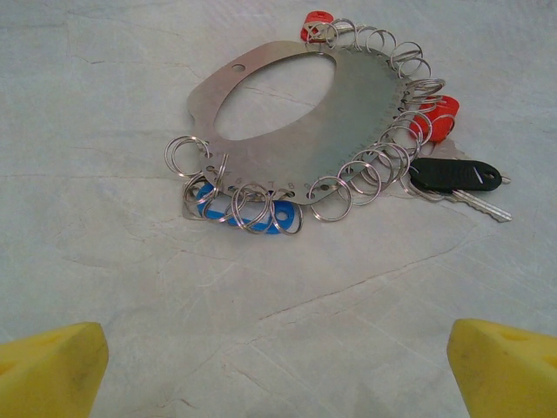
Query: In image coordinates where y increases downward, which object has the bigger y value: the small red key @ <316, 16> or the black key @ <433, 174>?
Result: The black key.
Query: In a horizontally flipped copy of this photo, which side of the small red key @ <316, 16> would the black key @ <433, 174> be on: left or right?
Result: Left.
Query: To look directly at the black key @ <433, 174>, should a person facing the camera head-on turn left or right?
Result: Left.
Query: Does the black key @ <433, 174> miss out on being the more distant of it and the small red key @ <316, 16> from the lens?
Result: Yes.
